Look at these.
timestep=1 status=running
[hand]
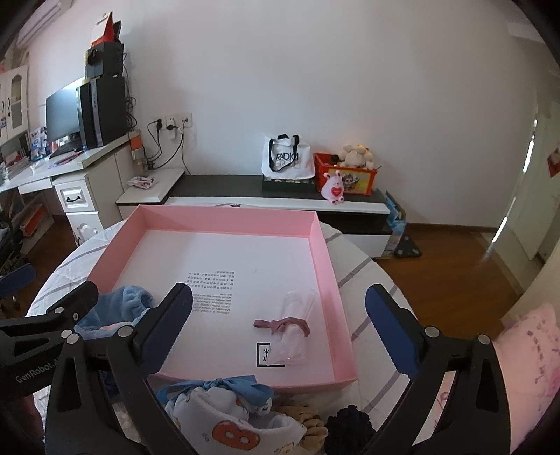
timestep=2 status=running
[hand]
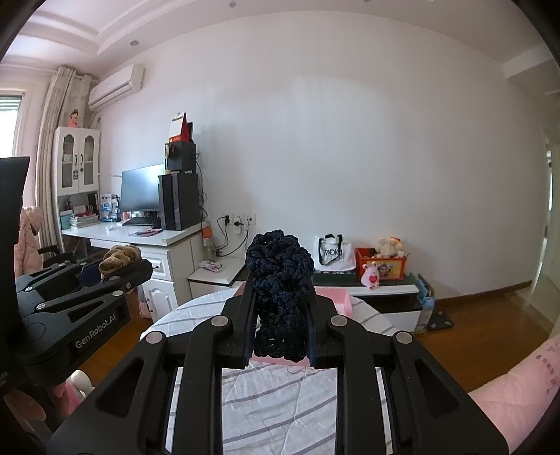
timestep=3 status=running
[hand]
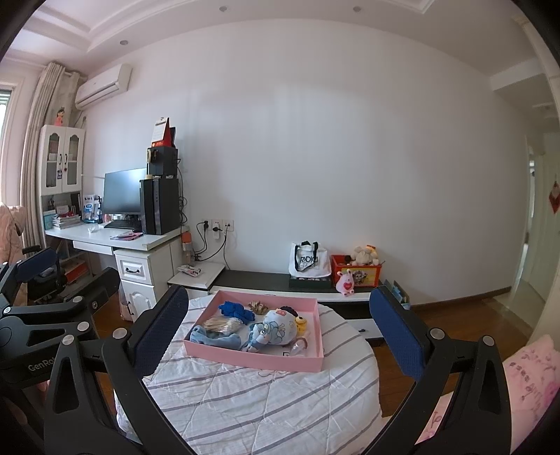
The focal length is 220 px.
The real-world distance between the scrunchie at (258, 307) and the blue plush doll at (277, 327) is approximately 0.154 m.
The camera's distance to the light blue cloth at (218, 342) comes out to 0.348 m.
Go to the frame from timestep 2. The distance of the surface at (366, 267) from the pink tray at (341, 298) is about 0.751 m.
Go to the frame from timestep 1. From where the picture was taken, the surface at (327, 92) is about 0.974 m away.
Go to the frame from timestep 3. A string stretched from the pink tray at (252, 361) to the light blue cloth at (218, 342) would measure 0.070 m.
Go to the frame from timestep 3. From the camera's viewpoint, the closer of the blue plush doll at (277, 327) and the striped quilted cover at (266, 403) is the striped quilted cover.
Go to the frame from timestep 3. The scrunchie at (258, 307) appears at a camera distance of 0.525 m.
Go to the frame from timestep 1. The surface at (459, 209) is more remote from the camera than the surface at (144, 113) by 0.522 m.
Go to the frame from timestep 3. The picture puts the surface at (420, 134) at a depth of 1.267 m.
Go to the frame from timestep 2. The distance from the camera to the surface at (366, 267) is 1.156 m.
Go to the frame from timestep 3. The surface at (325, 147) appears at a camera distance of 1.351 m.
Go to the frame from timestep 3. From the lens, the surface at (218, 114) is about 1.352 m away.
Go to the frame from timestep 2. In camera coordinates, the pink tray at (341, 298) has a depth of 0.496 m.
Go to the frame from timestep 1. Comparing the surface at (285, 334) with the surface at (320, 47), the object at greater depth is the surface at (320, 47).
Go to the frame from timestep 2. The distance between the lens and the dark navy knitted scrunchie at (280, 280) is 0.093 m.
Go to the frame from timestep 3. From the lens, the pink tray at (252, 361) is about 0.334 m away.
